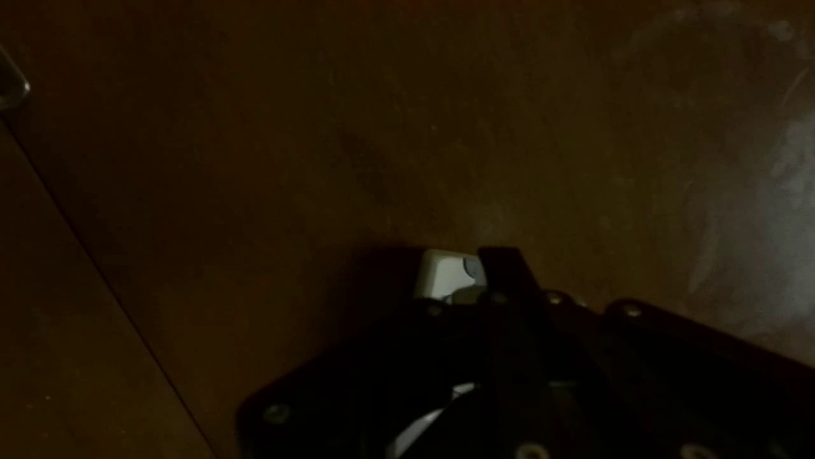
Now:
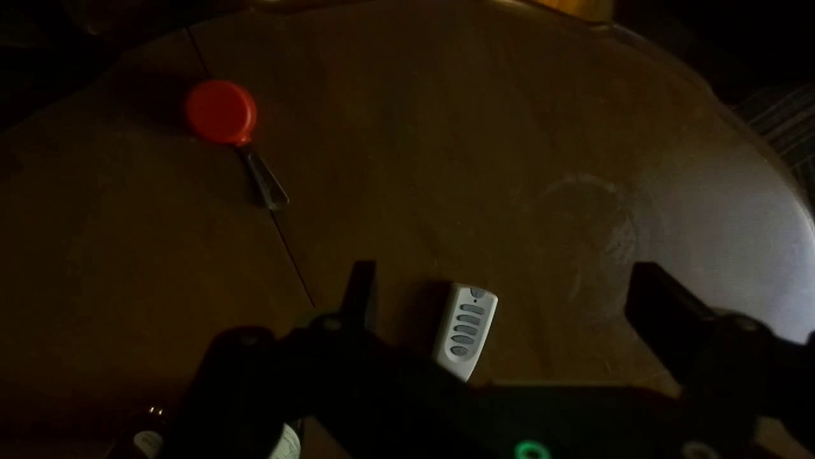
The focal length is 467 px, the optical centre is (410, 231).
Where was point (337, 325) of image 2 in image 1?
on the gripper
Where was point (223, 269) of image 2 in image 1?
out of view
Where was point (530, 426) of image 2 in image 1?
on the gripper
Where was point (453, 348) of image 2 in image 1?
hidden
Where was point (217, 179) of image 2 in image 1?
out of view
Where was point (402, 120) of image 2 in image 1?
out of view
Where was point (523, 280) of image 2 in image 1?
[587, 249]
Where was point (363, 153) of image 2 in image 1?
out of view
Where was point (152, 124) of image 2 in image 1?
out of view
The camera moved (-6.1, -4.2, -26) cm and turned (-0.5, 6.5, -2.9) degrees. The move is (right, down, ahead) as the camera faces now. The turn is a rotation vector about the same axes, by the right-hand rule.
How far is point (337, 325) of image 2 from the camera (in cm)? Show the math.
Same point in image 1: it moves with the camera, so can't triangulate
Estimated depth: about 11.4 cm
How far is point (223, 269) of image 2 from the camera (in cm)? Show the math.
Same point in image 1: out of view, so can't triangulate
Estimated depth: about 44.1 cm
